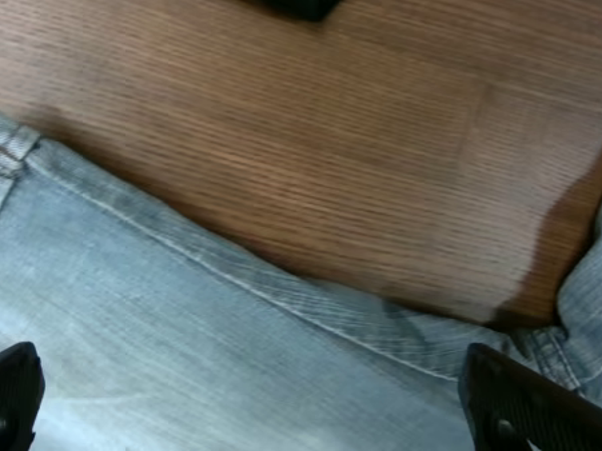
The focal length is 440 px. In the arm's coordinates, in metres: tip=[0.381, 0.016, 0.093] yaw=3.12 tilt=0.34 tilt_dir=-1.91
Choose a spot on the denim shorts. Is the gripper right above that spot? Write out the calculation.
Denim shorts: pixel (210, 352)
Spot straight below the gripper: (226, 254)
Error right in the image ≈ -0.008 m
Error up in the image ≈ -0.048 m
Image right, in the arm's axes = (cos(yaw), sin(yaw)) = (cos(3.12), sin(3.12)) = (-1.000, 0.022)
Image up, in the arm's axes = (-sin(yaw), cos(yaw)) = (-0.022, -1.000)
Move = error right × image right + error up × image up = -0.008 × (-1.000, 0.022) + (-0.048) × (-0.022, -1.000) = (0.009, 0.048) m
Goal = tip + move = (0.381, 0.016) + (0.009, 0.048) = (0.390, 0.064) m
Length of the move = √(0.009² + 0.048²) = 0.049 m
Lined up (within 0.02 m)? 0.049 ≥ 0.02, so no
